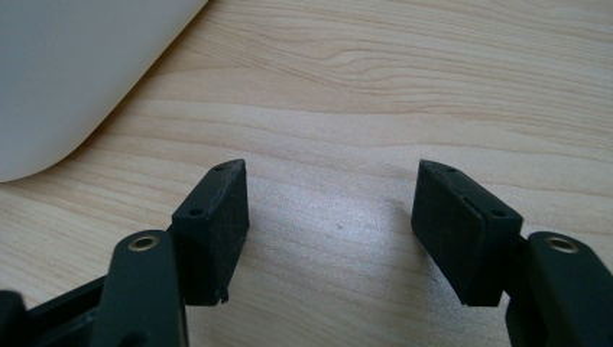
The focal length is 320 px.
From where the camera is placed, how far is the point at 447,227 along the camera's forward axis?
76mm

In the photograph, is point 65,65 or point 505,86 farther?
point 505,86

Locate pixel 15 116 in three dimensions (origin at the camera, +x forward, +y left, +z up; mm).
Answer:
(91, 85, 17)

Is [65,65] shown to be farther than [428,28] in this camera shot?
No

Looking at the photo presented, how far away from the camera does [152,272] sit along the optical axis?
0.182 ft

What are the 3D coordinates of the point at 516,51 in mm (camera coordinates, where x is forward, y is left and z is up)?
(149, -101, 58)

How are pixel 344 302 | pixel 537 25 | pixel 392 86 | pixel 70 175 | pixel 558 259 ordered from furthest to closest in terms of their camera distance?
pixel 537 25
pixel 392 86
pixel 70 175
pixel 344 302
pixel 558 259

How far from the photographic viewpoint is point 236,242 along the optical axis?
0.082m

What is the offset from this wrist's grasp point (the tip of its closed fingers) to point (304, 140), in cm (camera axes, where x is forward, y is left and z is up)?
(1.1, 0.9, 1.9)

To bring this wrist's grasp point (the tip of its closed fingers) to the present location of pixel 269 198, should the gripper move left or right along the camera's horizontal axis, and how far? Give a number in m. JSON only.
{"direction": "left", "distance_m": 0.022}

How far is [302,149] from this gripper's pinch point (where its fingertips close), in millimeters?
21

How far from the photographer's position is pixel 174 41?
152mm

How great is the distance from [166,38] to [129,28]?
2.3 cm

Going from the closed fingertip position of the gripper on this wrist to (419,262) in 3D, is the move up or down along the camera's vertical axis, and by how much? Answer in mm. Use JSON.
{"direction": "down", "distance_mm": 22}

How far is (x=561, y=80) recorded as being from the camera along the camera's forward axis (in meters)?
0.140

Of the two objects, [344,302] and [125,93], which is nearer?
[344,302]

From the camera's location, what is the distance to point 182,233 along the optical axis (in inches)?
2.55

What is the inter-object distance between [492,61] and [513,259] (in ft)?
0.381

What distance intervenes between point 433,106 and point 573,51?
8.2 centimetres

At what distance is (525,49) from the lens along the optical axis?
150 millimetres

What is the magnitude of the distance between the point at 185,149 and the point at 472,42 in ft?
0.466

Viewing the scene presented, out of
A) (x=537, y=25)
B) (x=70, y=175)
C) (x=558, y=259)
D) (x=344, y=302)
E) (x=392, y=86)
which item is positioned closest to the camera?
(x=558, y=259)

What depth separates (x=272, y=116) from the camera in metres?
0.129

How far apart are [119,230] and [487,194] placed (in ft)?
0.364

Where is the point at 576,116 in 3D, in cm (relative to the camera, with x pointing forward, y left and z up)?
(13.0, -11.3, 2.4)

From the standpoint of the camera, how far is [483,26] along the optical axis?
0.159m

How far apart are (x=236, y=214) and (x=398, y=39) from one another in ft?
0.399
